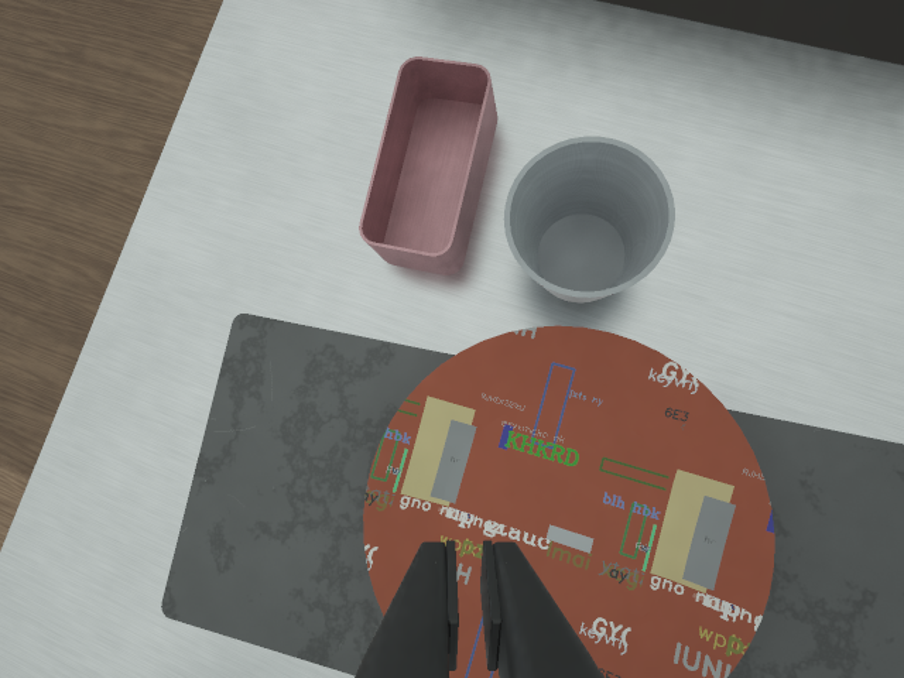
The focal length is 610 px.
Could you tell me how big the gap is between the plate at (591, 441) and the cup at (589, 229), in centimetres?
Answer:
1.5
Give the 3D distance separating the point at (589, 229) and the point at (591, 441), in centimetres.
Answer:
13.2
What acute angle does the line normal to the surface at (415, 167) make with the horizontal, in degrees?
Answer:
90
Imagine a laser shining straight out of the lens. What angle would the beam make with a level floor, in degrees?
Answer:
78
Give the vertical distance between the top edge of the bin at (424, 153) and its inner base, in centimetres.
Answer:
4.5
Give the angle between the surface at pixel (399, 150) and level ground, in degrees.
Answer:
89
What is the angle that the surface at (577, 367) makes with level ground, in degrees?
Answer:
21
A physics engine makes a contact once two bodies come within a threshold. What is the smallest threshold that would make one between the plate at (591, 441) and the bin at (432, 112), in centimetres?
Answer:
5.2
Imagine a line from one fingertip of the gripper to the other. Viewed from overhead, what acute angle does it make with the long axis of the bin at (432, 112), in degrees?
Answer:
77
